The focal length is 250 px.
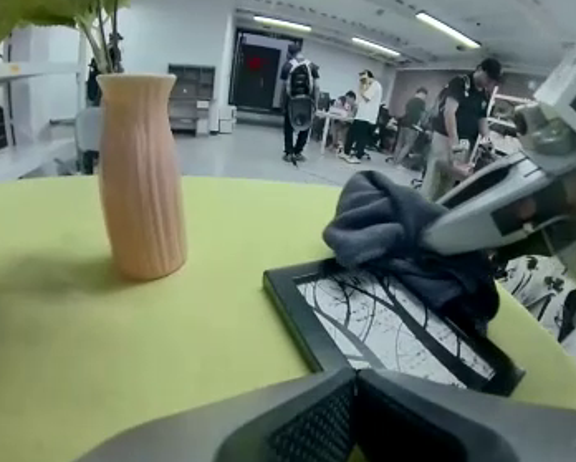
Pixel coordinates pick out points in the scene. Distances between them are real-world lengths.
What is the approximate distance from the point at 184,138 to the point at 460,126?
429.1cm

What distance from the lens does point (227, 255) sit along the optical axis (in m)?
0.204

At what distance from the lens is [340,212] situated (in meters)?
0.211

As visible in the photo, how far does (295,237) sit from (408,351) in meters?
0.147

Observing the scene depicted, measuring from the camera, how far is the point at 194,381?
10.8 cm

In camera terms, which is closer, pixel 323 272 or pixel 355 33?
pixel 323 272

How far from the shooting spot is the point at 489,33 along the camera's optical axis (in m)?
2.705

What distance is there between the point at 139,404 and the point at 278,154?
4140 mm

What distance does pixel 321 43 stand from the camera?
15.995 ft

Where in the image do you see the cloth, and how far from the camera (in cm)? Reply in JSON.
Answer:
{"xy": [401, 232], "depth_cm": 17.3}

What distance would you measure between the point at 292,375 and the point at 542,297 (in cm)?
168.9

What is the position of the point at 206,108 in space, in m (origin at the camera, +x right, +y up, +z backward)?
(-1.554, 2.231, -4.443)

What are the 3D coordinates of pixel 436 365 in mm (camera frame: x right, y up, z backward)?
(88, -83, -122)

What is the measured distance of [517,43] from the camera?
246.4 cm

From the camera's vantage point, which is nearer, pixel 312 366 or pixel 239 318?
pixel 312 366

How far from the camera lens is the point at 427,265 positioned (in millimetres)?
168

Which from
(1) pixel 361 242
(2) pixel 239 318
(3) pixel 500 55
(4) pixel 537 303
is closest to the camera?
(2) pixel 239 318

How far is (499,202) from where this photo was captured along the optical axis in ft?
0.382
